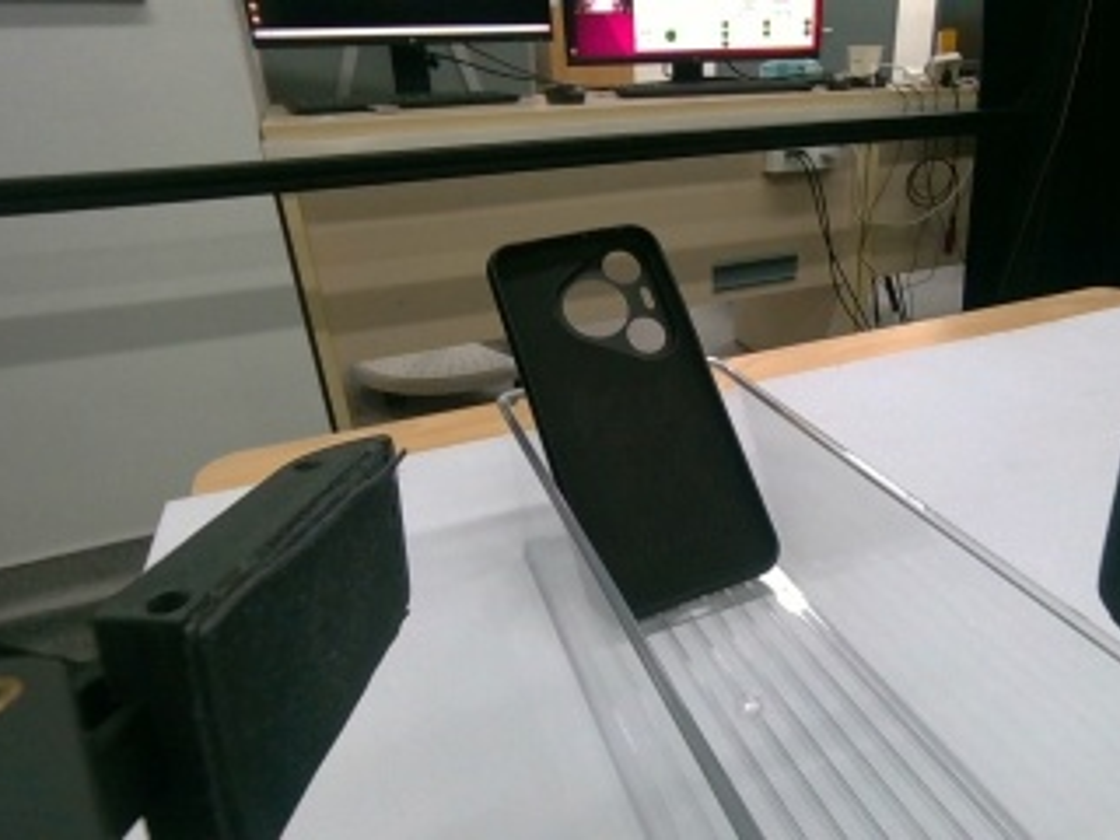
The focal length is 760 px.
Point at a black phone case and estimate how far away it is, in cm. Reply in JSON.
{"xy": [649, 467], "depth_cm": 31.0}
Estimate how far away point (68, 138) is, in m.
1.100
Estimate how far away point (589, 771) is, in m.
0.235
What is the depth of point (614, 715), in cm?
25.1
